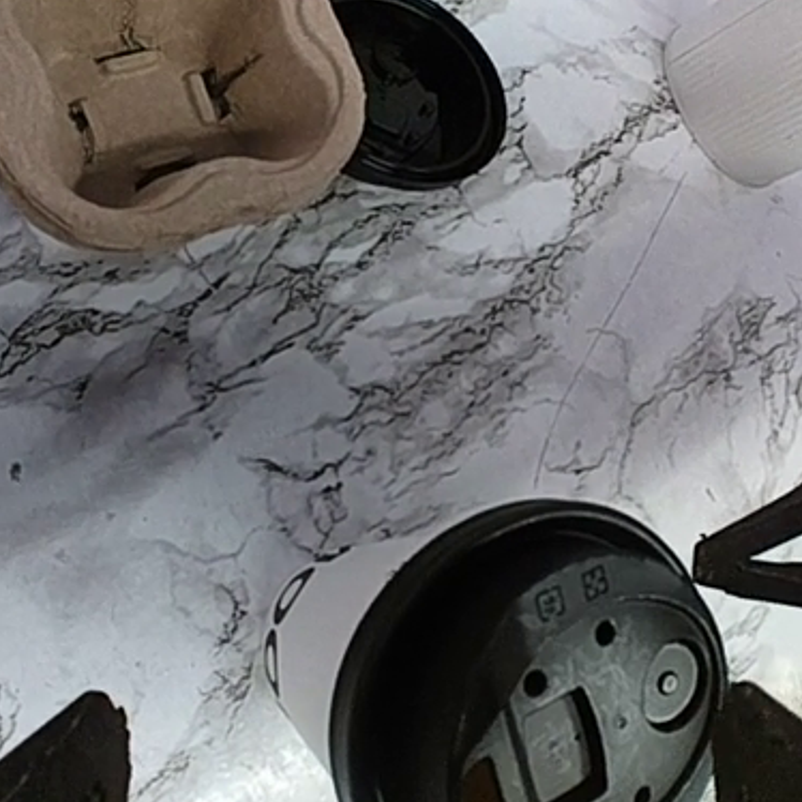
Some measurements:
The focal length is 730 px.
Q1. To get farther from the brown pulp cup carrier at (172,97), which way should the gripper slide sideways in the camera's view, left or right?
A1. right

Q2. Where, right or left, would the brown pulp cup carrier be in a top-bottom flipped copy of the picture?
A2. left

